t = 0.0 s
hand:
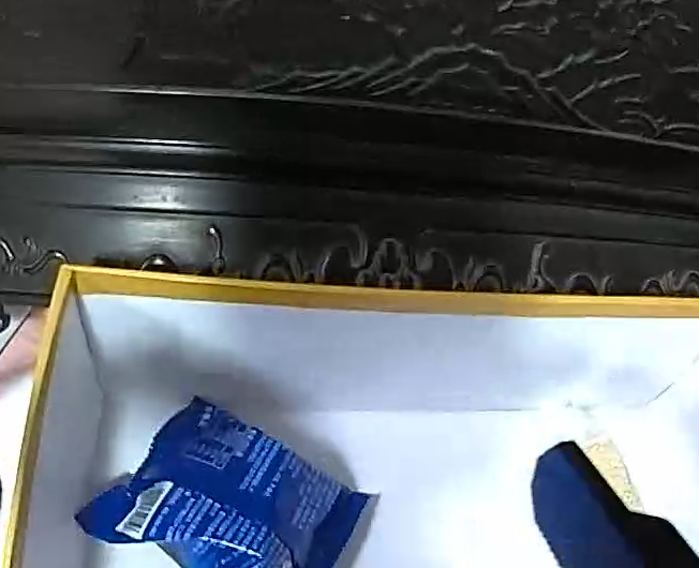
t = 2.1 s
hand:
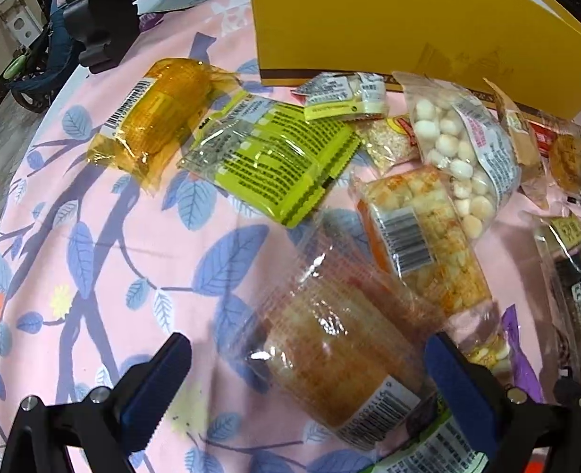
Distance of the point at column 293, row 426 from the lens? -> about 124 millimeters
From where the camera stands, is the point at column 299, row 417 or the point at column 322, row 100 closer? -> the point at column 299, row 417
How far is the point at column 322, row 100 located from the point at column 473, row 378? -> about 154 millimeters
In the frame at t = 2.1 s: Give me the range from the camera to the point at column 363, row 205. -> about 143 millimeters
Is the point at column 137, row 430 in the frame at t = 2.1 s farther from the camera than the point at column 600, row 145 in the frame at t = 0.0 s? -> no
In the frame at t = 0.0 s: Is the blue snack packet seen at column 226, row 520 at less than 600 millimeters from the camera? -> yes
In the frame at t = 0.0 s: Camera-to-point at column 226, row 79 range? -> about 248 millimeters
